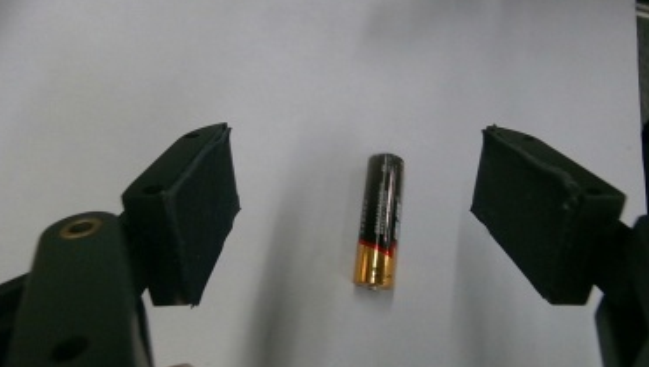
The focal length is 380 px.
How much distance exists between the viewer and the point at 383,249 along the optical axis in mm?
131

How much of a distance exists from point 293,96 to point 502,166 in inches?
3.76

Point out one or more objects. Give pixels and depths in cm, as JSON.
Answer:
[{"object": "small battery", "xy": [380, 221], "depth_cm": 13.4}]

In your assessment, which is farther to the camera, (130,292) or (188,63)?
(188,63)

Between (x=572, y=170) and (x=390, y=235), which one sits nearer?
(x=572, y=170)

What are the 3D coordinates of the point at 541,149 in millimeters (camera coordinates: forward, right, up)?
(94, 55, 9)

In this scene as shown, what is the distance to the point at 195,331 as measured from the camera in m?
0.131

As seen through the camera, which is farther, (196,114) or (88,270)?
(196,114)

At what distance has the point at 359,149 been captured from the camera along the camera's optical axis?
15.8 centimetres

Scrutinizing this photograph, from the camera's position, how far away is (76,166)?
0.150 m

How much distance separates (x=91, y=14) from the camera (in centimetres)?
17.5

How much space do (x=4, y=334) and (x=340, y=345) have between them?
0.095 metres

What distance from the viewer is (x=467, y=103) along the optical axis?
16.9 centimetres

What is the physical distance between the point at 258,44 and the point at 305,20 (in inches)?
1.03

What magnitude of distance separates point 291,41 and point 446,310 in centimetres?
13.3

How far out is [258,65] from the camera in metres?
0.170

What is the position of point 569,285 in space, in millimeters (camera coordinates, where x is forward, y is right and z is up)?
(83, 55, -23)

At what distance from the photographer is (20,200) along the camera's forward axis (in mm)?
144
